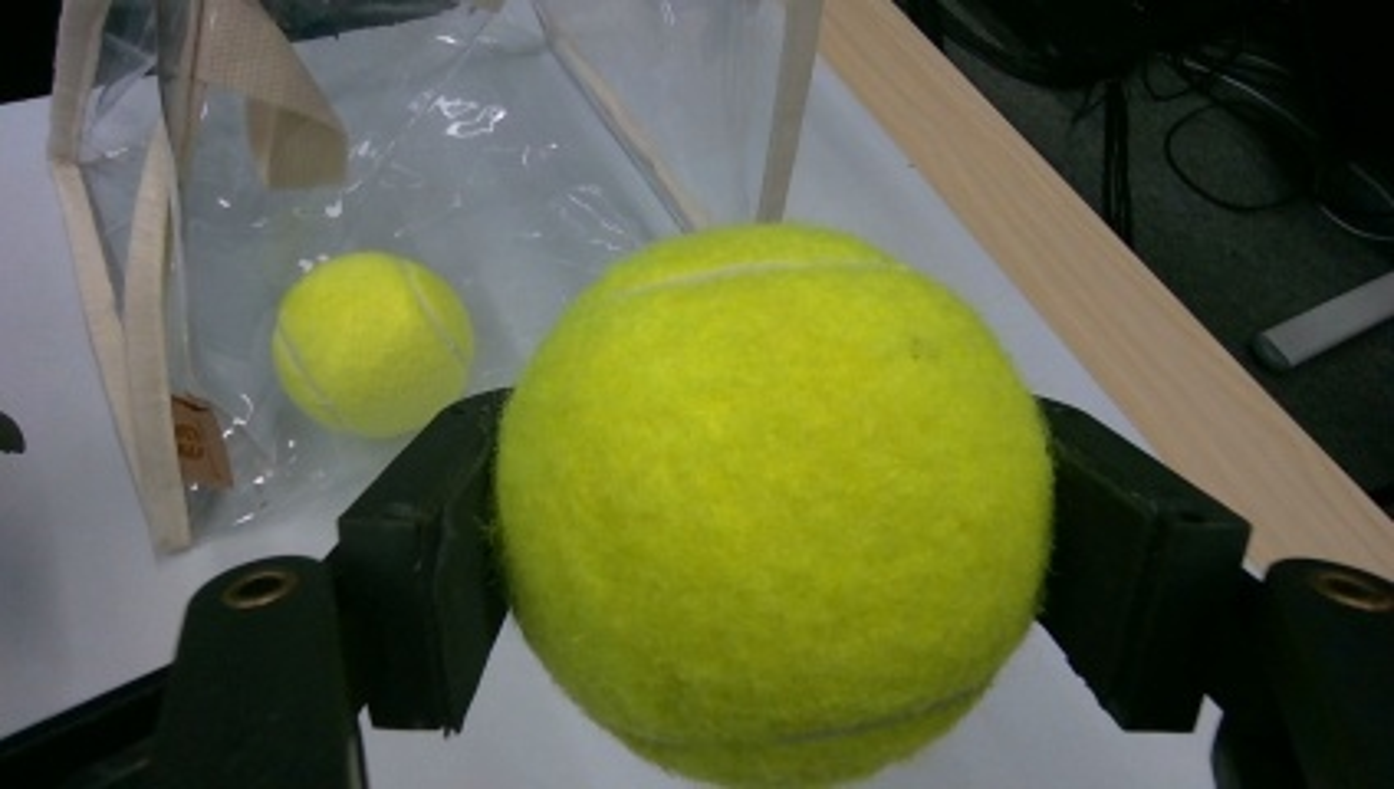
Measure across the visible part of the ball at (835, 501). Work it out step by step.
Physical span ≈ 5.9 cm
Edges: (498, 501), (1050, 501)
Span in the image = 1050 - 498 = 552 px
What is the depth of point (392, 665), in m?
0.069
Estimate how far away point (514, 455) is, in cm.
7.7
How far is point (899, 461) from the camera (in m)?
0.067
